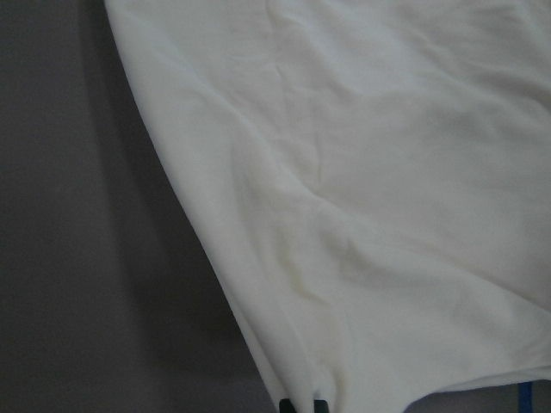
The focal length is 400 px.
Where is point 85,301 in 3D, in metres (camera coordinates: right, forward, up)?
(-0.090, 0.190, -0.044)

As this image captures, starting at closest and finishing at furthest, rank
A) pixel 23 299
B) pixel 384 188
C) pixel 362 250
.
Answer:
pixel 23 299 < pixel 362 250 < pixel 384 188

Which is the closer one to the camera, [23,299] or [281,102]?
[23,299]

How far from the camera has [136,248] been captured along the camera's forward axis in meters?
0.198

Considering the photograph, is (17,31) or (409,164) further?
(409,164)

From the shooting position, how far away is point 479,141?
0.258 m

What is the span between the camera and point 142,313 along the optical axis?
7.71 inches

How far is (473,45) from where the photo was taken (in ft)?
0.874

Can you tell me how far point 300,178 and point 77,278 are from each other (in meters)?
0.123

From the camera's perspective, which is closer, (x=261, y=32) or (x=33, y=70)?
(x=33, y=70)

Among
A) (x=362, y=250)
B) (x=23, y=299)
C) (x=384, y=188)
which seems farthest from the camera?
(x=384, y=188)

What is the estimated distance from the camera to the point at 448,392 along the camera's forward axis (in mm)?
218

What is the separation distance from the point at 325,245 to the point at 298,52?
0.114 m

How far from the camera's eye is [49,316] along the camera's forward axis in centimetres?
18.5

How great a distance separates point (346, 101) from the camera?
236 mm

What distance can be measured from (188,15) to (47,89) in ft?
0.280

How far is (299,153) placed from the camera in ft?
0.739

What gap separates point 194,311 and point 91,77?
0.421 ft

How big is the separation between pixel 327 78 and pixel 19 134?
164 mm

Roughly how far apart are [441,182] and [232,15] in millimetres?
161

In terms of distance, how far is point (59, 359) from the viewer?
0.184 m

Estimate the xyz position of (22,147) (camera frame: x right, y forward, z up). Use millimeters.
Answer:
(-120, 189, 29)

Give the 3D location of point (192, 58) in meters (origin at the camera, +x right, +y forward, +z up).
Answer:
(-0.046, 0.221, 0.083)
